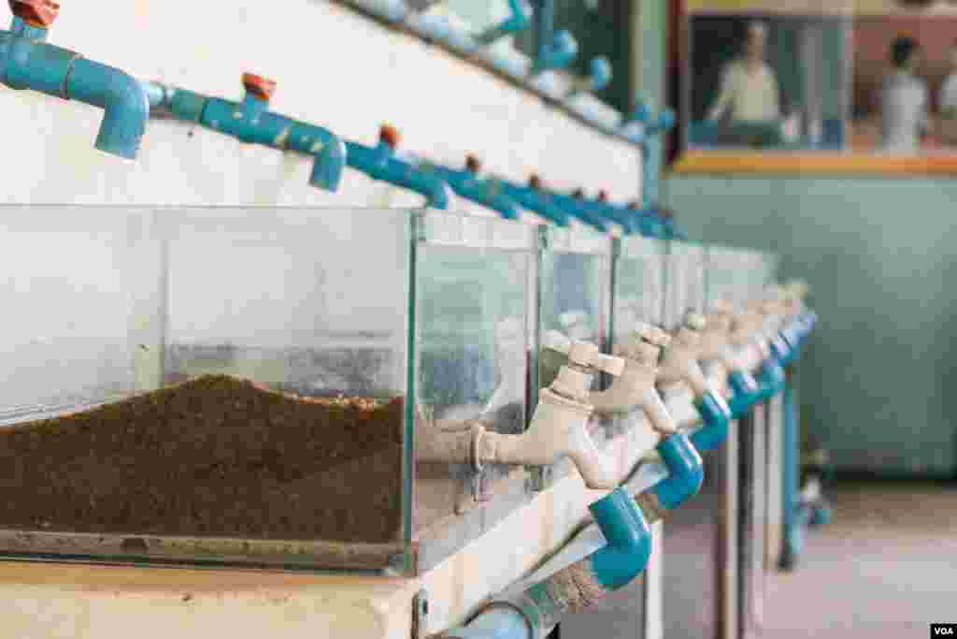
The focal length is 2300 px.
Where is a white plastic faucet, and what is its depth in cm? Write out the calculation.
Position in the image: (559, 422)
Edges: (524, 464), (610, 356)
Span in the image = sqrt((610 - 524)**2 + (464 - 356)**2) = 138 px
True span ~ 9.1 cm
Depth = focal length * true span / span in the image = 2300 * 9.1 / 138 = 151.7 cm
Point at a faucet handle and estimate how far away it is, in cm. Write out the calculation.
Position in the image: (583, 354)
Edges: (543, 336), (623, 370)
Span in the image = sqrt((623 - 543)**2 + (370 - 336)**2) = 87 px
True span ~ 5.8 cm
Depth = focal length * true span / span in the image = 2300 * 5.8 / 87 = 153.3 cm
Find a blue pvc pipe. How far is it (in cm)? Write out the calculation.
Position in the image: (258, 128)
Edges: (148, 86), (345, 161)
Span in the image = sqrt((345 - 148)**2 + (161 - 86)**2) = 211 px
True span ~ 17.6 cm
Depth = focal length * true span / span in the image = 2300 * 17.6 / 211 = 191.8 cm
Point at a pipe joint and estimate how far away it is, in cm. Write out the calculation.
Position in the image: (676, 479)
Edges: (652, 522), (690, 439)
Span in the image = sqrt((690 - 652)**2 + (522 - 439)**2) = 91 px
True span ~ 7.4 cm
Depth = focal length * true span / span in the image = 2300 * 7.4 / 91 = 187.0 cm
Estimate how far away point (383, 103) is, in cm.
269.7
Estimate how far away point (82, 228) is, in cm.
149.0
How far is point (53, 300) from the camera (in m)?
1.504
